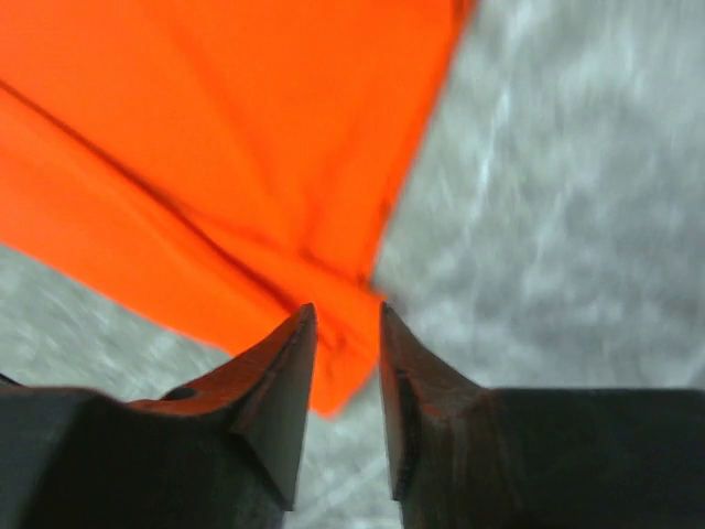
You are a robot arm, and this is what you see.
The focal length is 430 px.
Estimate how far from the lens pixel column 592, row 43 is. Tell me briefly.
Close to 0.161 meters.
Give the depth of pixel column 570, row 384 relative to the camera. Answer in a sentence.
It's 0.212 meters away.
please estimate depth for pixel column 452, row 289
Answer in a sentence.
Its depth is about 0.207 meters.
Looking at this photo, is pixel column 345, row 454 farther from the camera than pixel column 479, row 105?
Yes.
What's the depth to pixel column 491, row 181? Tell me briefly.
0.186 meters, roughly.
